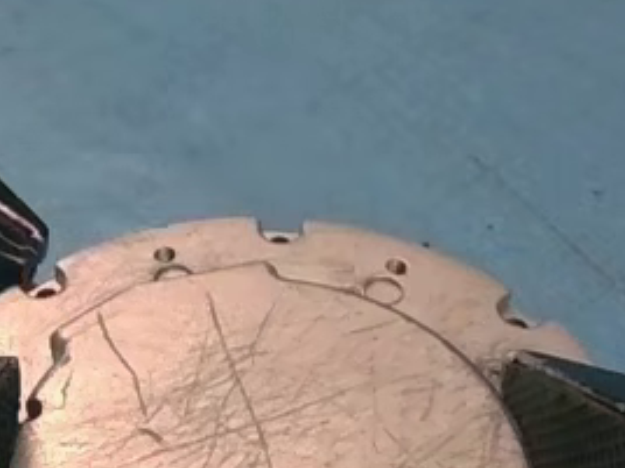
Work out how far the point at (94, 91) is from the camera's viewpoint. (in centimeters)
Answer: 23.2 centimetres
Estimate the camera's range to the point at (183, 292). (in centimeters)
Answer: 11.3 centimetres
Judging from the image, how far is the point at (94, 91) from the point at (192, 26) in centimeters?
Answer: 3.7 centimetres
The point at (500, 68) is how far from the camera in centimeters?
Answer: 23.5 centimetres
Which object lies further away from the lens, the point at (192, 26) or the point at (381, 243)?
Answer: The point at (192, 26)
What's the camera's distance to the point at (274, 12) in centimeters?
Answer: 25.7 centimetres
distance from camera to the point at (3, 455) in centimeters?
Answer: 9.2 centimetres
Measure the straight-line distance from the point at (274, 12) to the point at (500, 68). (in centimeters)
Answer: 6.3 centimetres
